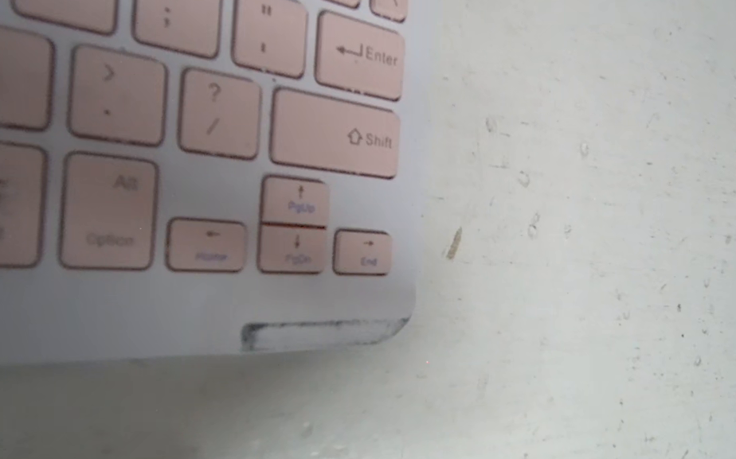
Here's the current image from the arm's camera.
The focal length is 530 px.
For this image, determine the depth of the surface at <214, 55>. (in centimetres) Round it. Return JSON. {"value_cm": 10}
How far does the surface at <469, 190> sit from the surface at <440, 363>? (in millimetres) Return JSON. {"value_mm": 43}
